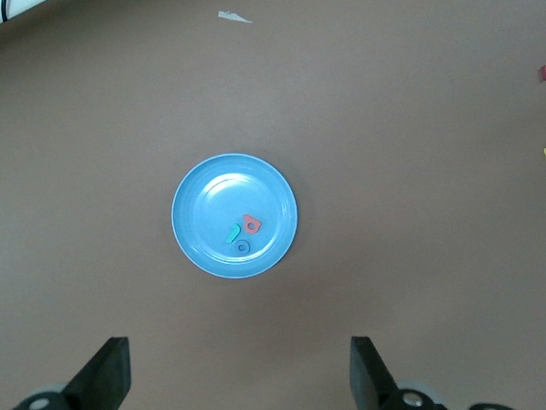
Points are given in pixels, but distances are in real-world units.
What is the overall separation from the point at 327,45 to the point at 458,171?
29.2cm

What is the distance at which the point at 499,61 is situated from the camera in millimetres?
596

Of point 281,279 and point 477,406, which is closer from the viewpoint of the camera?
point 477,406

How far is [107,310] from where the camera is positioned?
0.621 meters

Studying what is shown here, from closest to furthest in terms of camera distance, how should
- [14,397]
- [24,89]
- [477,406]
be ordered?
[477,406]
[24,89]
[14,397]

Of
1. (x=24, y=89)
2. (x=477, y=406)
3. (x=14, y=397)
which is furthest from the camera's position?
(x=14, y=397)

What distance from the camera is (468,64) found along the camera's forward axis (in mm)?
595

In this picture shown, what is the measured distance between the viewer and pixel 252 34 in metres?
0.585

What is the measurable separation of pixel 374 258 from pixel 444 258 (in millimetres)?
115

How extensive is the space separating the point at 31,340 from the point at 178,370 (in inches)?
10.04

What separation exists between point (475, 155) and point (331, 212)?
25.0cm

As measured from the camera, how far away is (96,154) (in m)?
0.598

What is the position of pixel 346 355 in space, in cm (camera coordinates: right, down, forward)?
(12.4, 25.4, 63.3)

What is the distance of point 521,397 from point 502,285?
199 mm

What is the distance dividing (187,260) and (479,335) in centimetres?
50.5

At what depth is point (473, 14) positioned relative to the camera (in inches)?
23.15

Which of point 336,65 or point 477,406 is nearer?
point 477,406

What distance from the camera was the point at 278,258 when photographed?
0.598 meters

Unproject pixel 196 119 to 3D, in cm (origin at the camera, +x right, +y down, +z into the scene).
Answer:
(-12.2, -13.7, 59.6)

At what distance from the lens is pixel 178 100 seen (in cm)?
59.2

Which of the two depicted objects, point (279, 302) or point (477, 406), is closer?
point (477, 406)

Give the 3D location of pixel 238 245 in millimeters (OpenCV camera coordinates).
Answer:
(-56, 65, 608)

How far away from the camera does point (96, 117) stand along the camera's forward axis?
1.944 ft
